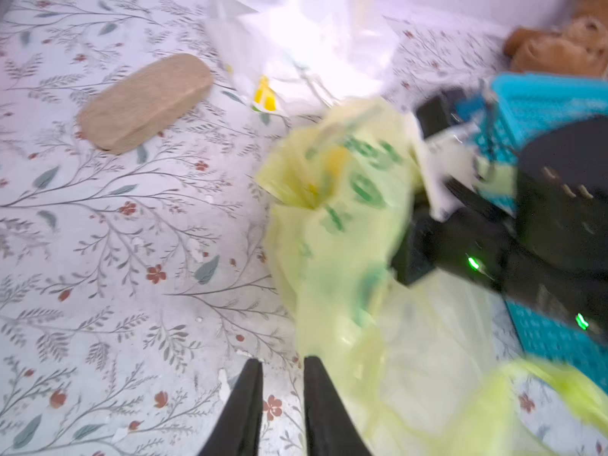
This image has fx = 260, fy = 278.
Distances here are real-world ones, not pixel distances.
### What's the straight distance from the point at (x=186, y=84) over to the point at (x=505, y=19)?
64.7 cm

### Is the point at (x=186, y=84) further back in the scene than the point at (x=241, y=380)? Write 1 for yes and 0 for no.
1

### Determine whether the point at (x=114, y=30) or the point at (x=63, y=186) is closer to the camera.
The point at (x=63, y=186)

### Seen from the camera, which is farther off, the point at (x=73, y=190) or the point at (x=585, y=89)?
The point at (x=585, y=89)

### how far between the point at (x=73, y=190) and the point at (x=585, y=89)
63.0 cm

### is the point at (x=505, y=19) closer than 87 cm to the camera
Write 1 for yes and 0 for no.
1

### If I drew a straight line from the point at (x=63, y=186) to the point at (x=114, y=30), how long would it be?
22.3 cm

